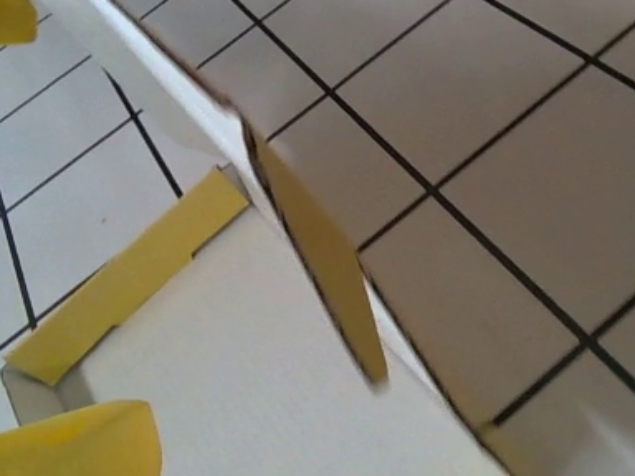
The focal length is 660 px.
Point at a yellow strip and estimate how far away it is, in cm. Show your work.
Location: (167, 245)
Endpoints: (27, 373), (232, 185)
Size in pixels = √((232 − 27)² + (373 − 185)²) = 278 px
Actual size ≈ 12.7 cm
Depth = focal length × actual size ÷ size in pixels = 660 × 12.7 ÷ 278 = 30.2 cm
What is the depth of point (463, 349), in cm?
25.3
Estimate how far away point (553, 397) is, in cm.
23.2
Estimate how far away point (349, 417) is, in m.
0.253
